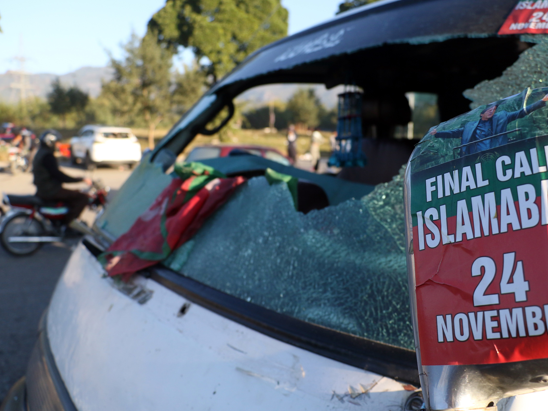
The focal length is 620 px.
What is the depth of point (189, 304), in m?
2.09
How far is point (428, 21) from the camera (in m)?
2.23
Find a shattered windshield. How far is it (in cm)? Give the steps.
Pixel: (309, 259)
Opposite edges: (194, 237), (406, 278)
Apparent span = √((406 − 194)² + (278 − 237)²) = 216 px
Real span ≈ 72.5 cm
Distance from the camera = focal length × real span / apparent span = 620 × 72.5 / 216 = 208.1 cm
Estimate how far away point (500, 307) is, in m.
1.25
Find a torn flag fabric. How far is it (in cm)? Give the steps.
Pixel: (170, 218)
Opposite edges: (108, 274), (221, 174)
Apparent span = √((221 − 108)² + (274 − 174)²) = 151 px
Real span ≈ 60.6 cm
Distance from the camera = focal length × real span / apparent span = 620 × 60.6 / 151 = 248.8 cm
